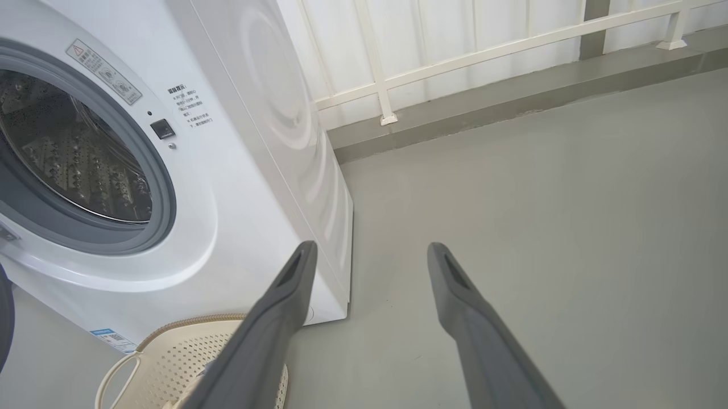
How far off is the point at <358, 262> from whoever took this picture? (in m) Roughly is fine. Digits only. 0.70
Of the point at <500, 95> and the point at <641, 380>, which is a longer way from the camera? point at <500, 95>
I'm trying to tell which is farther from the camera, the point at <247, 388> or the point at <645, 36>. point at <645, 36>
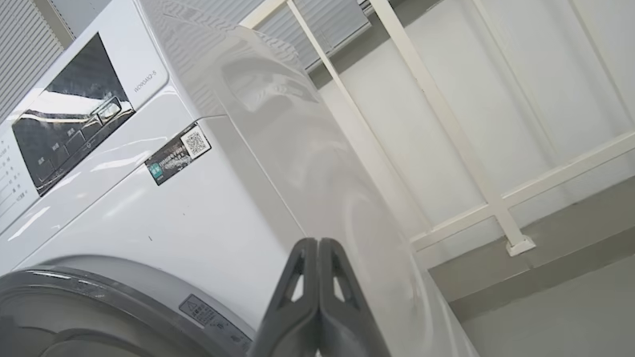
How far off is the point at <119, 198> from whoever took this picture? (in m) Roughly is fine. Digits only. 0.35
Of the point at <290, 131> and the point at <192, 169>, which is a longer way from the camera? point at <290, 131>
I'm trying to tell which is farther from the camera, the point at <75, 270> or the point at <400, 79>. point at <400, 79>
